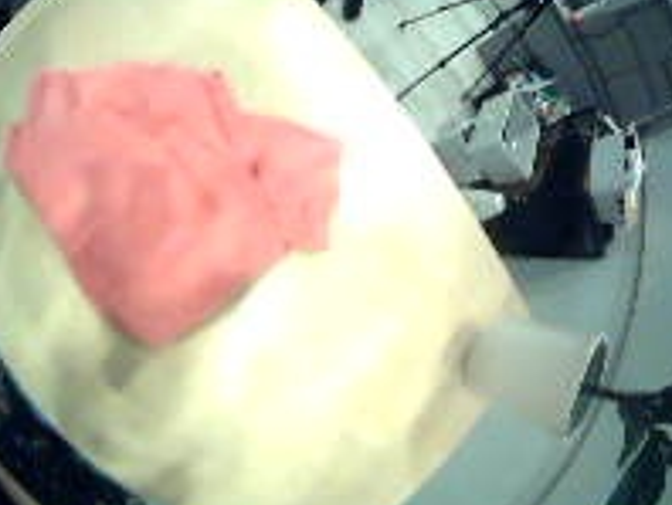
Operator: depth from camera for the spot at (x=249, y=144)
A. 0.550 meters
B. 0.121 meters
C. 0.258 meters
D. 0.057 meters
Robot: C
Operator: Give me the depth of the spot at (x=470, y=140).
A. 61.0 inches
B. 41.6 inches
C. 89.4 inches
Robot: B
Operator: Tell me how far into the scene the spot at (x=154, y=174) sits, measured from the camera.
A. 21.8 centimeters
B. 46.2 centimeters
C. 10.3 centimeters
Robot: A
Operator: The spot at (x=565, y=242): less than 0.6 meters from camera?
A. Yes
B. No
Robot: B
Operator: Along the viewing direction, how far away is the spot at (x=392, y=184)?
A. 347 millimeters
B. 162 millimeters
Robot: A
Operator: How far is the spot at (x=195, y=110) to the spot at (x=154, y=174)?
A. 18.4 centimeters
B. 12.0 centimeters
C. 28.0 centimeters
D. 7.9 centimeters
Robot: D
